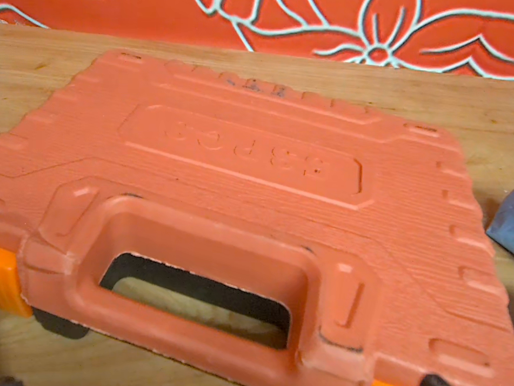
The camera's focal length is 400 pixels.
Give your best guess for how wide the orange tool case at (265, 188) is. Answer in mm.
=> 258 millimeters
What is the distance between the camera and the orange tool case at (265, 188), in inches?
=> 8.1 inches
